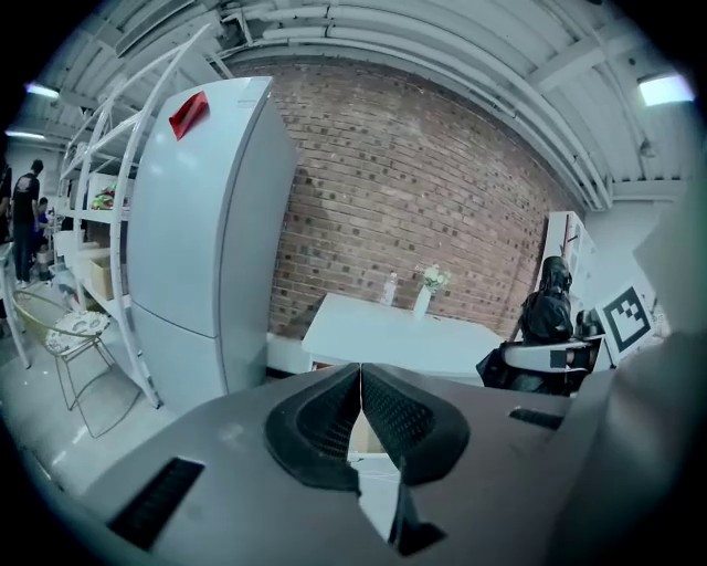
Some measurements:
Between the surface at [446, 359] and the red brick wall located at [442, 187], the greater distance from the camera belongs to the red brick wall located at [442, 187].
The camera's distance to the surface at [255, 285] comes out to 693 mm.
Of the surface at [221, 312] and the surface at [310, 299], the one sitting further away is the surface at [310, 299].
